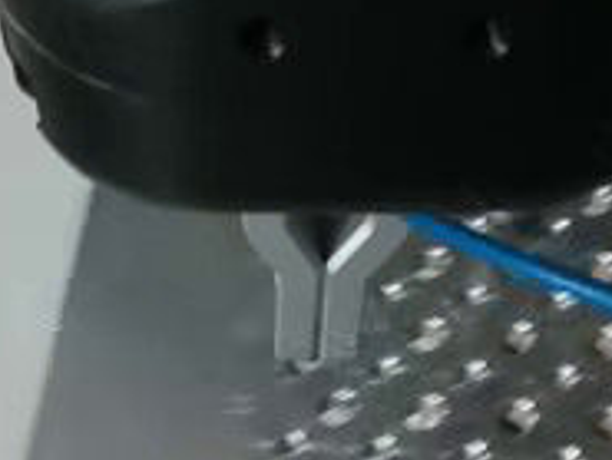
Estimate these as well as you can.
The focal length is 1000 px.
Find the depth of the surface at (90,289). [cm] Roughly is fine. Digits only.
25
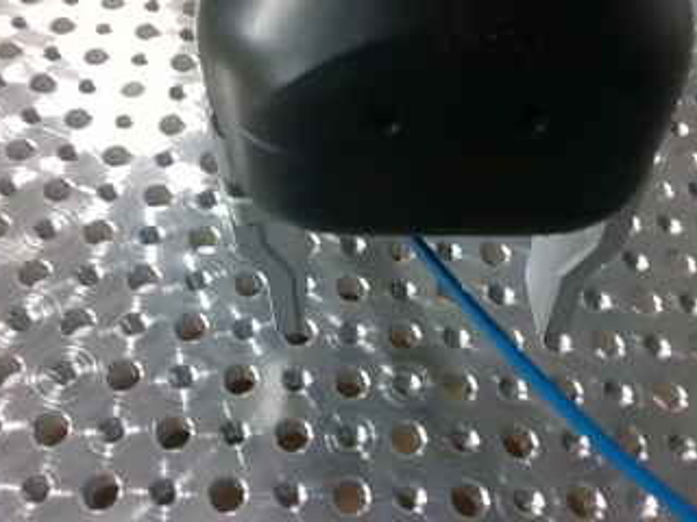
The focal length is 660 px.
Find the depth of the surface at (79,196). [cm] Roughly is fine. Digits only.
20
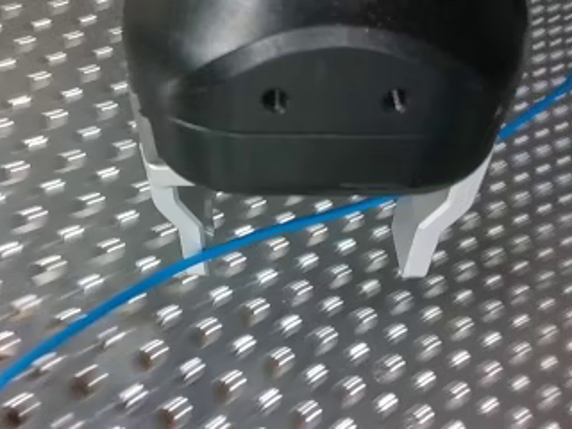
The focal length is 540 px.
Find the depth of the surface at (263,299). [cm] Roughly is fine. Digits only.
20
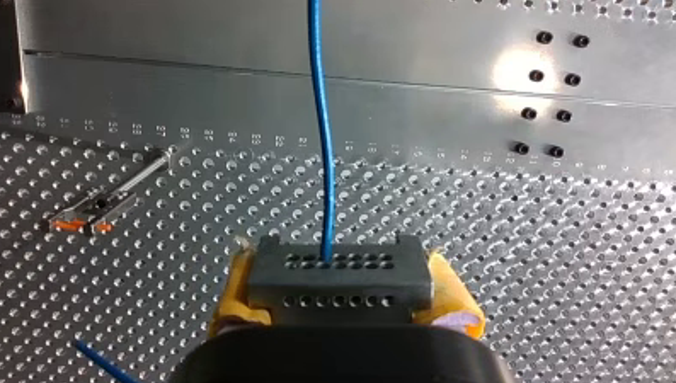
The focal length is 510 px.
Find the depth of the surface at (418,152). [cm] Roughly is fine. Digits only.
44
